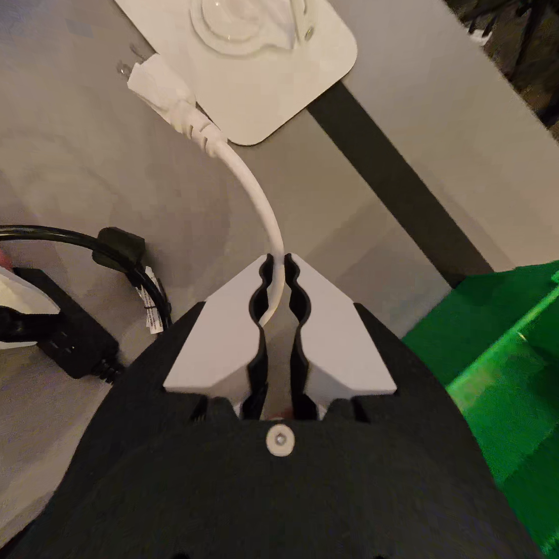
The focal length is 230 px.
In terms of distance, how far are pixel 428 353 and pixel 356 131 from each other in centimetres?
22.6

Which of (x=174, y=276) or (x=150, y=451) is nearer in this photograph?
(x=150, y=451)

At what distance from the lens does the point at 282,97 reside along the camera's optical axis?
240 millimetres

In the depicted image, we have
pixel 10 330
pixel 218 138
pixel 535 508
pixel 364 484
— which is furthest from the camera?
pixel 535 508

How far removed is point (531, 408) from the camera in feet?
0.82

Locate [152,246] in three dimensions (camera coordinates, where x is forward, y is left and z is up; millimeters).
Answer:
(240, 130, 34)

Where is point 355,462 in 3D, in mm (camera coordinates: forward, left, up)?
(47, -15, -36)

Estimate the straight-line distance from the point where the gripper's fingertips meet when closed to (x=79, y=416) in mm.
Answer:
267

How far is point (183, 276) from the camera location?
242 mm

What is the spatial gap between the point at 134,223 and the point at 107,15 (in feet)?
0.69

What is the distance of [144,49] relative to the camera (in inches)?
9.39

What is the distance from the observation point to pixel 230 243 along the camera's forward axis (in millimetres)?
243

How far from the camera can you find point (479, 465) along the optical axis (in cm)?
5.0

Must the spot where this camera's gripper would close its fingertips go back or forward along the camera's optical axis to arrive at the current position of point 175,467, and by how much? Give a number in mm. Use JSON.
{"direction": "back", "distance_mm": 107}

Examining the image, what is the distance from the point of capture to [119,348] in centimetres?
23.9

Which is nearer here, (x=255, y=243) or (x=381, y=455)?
(x=381, y=455)

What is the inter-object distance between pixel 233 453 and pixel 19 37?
1.368 ft

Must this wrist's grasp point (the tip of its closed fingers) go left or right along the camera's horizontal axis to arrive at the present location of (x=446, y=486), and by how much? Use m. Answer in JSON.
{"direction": "right", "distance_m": 0.030}

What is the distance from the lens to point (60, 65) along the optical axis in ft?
0.77

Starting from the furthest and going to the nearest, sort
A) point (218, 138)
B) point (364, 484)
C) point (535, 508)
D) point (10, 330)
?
point (535, 508) → point (10, 330) → point (218, 138) → point (364, 484)

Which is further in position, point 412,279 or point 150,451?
point 412,279

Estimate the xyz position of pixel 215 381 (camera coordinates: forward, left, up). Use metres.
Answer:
(0.065, 0.018, -0.028)

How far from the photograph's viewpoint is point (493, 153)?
25.2 centimetres

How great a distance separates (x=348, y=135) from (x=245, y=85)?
0.381 ft

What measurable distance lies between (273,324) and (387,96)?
10.58 inches

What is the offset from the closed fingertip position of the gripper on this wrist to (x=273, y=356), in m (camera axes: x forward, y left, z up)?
(0.093, 0.007, -0.095)

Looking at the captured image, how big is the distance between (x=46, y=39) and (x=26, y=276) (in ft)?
0.78
